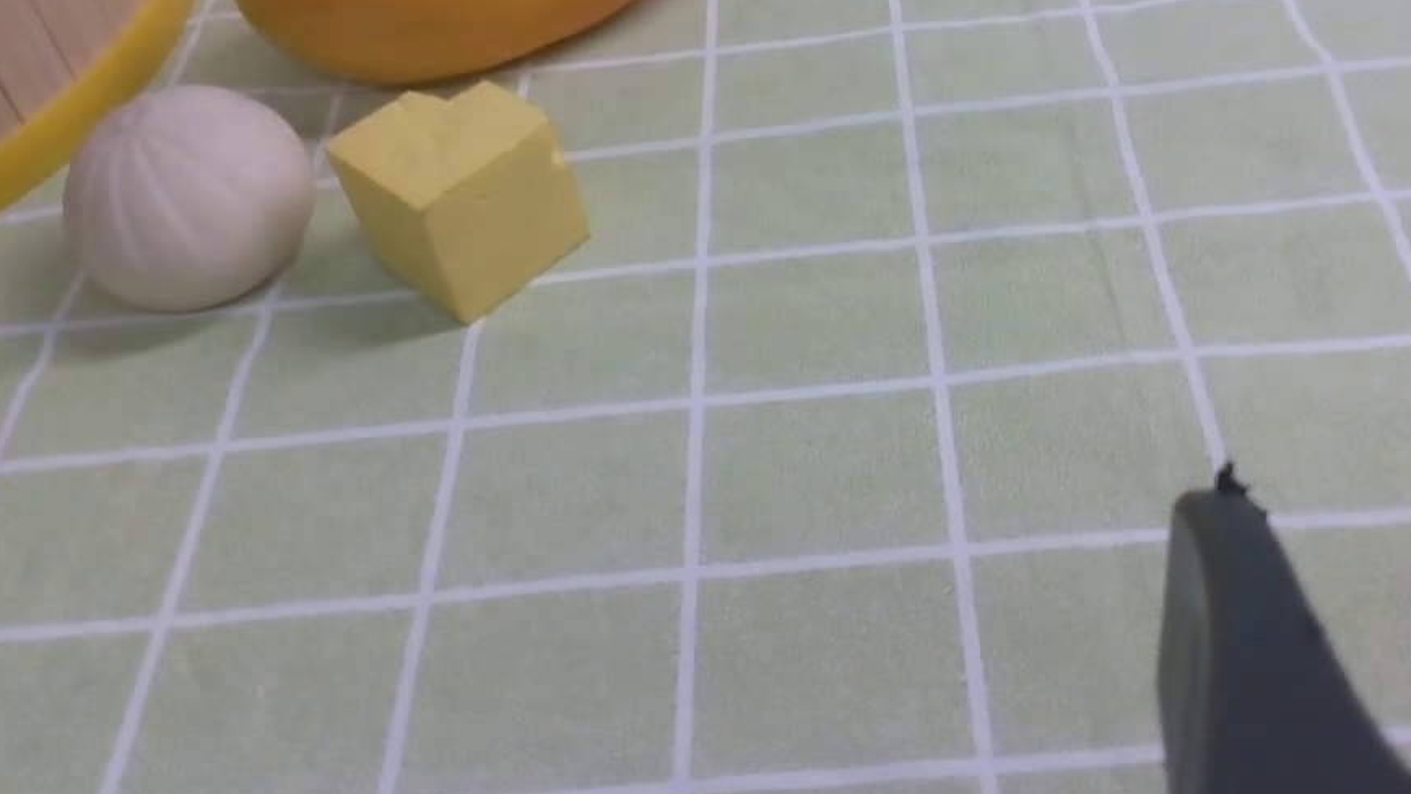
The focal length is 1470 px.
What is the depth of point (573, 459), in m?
0.28
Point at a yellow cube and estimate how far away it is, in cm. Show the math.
Position in the image: (451, 165)
Edges: (415, 93), (514, 292)
Span in pixels = sqrt((514 - 415)^2 + (292 - 93)^2) = 222 px
True span ≈ 4.7 cm
Depth = focal length * true span / span in pixels = 1470 * 4.7 / 222 = 31.1 cm
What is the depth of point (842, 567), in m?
0.26
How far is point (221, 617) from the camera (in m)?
0.27
